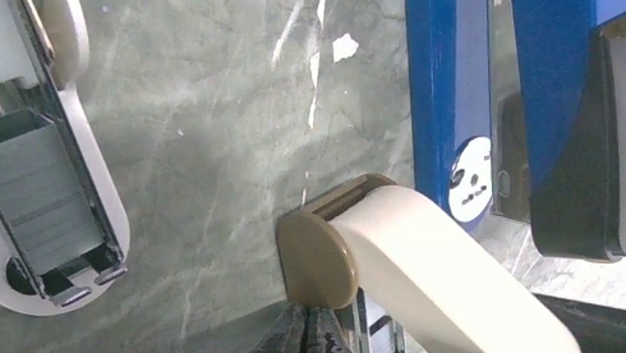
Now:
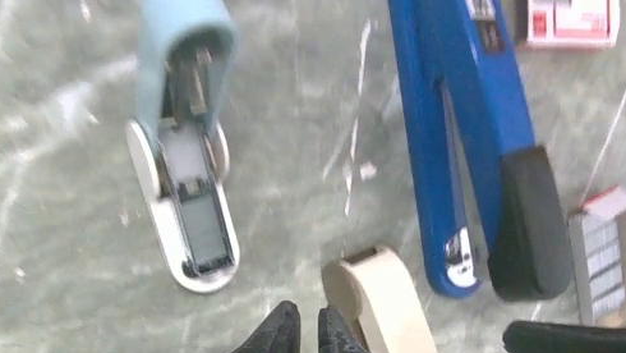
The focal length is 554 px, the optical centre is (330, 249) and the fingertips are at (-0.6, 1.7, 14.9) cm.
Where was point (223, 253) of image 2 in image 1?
[95, 240]
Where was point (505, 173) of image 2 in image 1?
[596, 58]
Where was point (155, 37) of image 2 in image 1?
out of view
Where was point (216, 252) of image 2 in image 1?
[78, 241]
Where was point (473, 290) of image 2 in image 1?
[473, 228]
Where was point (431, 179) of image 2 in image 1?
[440, 61]
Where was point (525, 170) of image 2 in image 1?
[625, 54]
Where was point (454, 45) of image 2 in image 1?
out of view
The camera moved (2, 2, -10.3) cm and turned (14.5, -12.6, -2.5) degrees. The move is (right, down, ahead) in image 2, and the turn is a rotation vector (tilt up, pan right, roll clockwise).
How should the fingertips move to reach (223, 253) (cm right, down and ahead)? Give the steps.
In image 1: (95, 240)
Lens distortion: small
Without the rotation = (95, 240) rotated by (-14.5, 12.6, 2.5) degrees = (223, 372)
Parallax in y = 372 - 253 = 119 px
Pixels from centre = 372 - 249 = 123 px
Depth = (focal length * move down - pixels from centre * move ahead) / parallax = (554 * 2 - 123 * (-10.3)) / 119 = (1108 - (-1266.9)) / 119 = 2374.9 / 119 = 20.0 cm
Right of the camera = (x - centre x) * depth / focal length = (223 - 330) * 20.0 / 554 = -3.9 cm
Down from the camera = (y - centre y) * depth / focal length = (253 - 249) * 20.0 / 554 = 0.1 cm
From the fingertips = (right, down, depth) - fingertips = (-3.9, 0.1, 20.0) - (-0.6, 1.7, 14.9) = (-3.3, -1.6, 5.1) cm
Between the fingers? no
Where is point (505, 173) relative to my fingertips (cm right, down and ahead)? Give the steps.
In image 1: (596, 58)
Lens distortion: small
Without the rotation = (596, 58) rotated by (-14.5, 12.6, 2.5) degrees = (752, 205)
Parallax in x = 752 - 505 = 247 px
Pixels from centre = 752 - 330 = 422 px
Depth = (focal length * move right - pixels from centre * move ahead) / parallax = (554 * 2 - 422 * (-10.3)) / 247 = (1108 - (-4346.6)) / 247 = 5454.6 / 247 = 22.1 cm
Right of the camera = (x - centre x) * depth / focal length = (505 - 330) * 22.1 / 554 = 7.0 cm
Down from the camera = (y - centre y) * depth / focal length = (173 - 249) * 22.1 / 554 = -3.0 cm
From the fingertips = (right, down, depth) - fingertips = (7.0, -3.0, 22.1) - (-0.6, 1.7, 14.9) = (7.6, -4.7, 7.2) cm
Between the fingers? no
